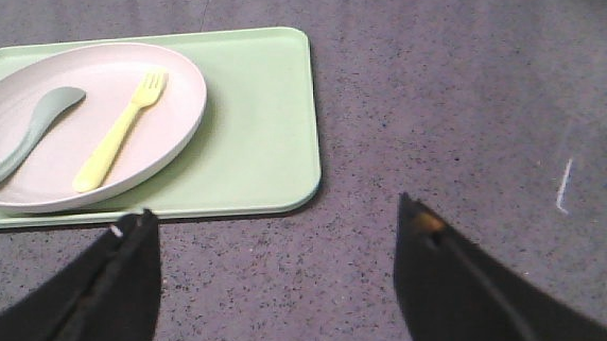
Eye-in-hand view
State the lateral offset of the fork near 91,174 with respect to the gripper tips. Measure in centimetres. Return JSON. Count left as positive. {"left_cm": 14.6}
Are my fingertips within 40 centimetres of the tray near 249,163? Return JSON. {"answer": true}
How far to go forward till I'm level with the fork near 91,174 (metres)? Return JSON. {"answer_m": 0.283}
